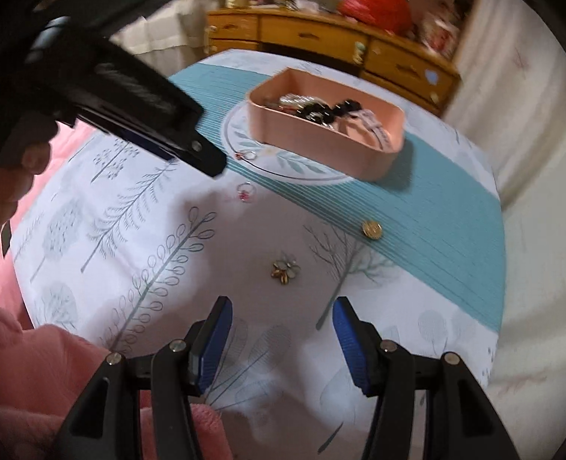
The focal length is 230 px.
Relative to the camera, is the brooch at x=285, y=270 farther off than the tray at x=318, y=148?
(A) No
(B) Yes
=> (A)
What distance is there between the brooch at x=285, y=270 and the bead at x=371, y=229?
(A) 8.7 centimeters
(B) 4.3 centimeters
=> (A)
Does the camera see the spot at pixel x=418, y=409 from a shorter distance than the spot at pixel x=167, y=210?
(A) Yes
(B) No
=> (A)
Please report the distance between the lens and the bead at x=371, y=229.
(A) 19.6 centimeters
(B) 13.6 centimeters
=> (A)
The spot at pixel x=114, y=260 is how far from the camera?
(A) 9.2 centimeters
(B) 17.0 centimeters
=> (B)
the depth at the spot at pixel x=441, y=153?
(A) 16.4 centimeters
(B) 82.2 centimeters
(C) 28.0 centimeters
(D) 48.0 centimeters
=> (C)
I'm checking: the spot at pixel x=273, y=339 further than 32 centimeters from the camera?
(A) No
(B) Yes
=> (A)
